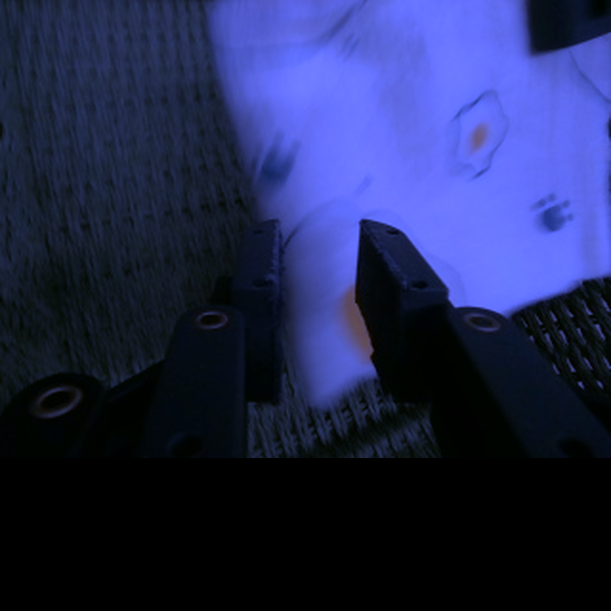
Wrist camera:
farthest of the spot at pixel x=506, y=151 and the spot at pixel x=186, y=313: spot at pixel x=506, y=151
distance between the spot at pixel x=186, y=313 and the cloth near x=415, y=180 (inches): 4
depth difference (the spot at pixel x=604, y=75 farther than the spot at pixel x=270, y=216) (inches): 1
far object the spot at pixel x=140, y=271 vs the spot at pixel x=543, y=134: spot at pixel x=140, y=271
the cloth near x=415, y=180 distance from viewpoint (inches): 6
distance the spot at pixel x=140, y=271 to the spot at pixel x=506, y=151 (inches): 7
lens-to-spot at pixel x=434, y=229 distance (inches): 6
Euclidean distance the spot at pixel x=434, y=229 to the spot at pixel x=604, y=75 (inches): 4
